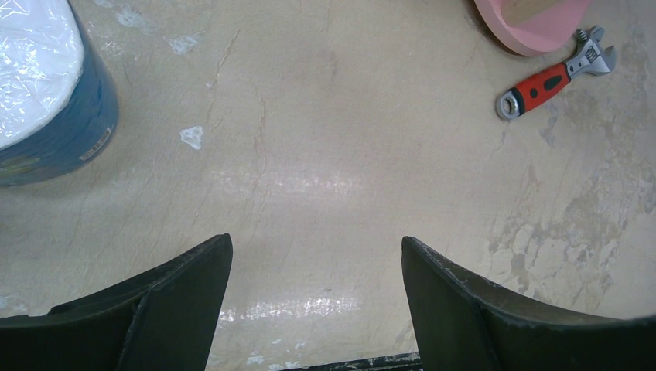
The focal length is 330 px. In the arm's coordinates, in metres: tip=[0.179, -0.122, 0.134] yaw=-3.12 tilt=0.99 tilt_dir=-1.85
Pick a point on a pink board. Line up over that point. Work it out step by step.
Pink board: pixel (541, 34)
Going straight down, the gripper lands at: (256, 229)
Gap right in the image ≈ 0.313 m
Gap up in the image ≈ 0.219 m
Image right, in the arm's axes = (cos(yaw), sin(yaw)) = (cos(-3.12), sin(-3.12)) = (-1.000, -0.022)
Image up, in the arm's axes = (-sin(yaw), cos(yaw)) = (0.022, -1.000)
Move = gap right · image right + gap up · image up = 0.313 · (-1.000, -0.022) + 0.219 · (0.022, -1.000) = (-0.308, -0.226) m
Goal = tip + move = (0.179, -0.122) + (-0.308, -0.226) = (-0.129, -0.348) m
Length of the move = √((-0.308)² + (-0.226)²) = 0.382 m
Lined up already (within 0.02 m)? 0.382 ≥ 0.02, so no
